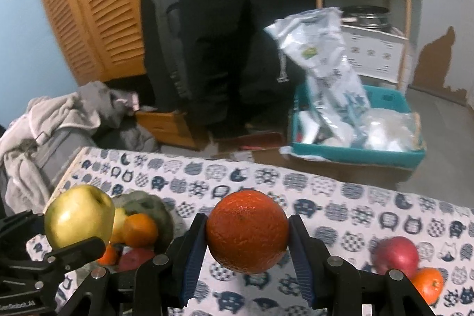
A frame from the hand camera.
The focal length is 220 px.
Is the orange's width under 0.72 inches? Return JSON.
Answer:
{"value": false}
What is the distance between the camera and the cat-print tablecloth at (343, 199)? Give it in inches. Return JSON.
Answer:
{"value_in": 13.2}
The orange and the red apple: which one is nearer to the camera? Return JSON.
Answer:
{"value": "orange"}
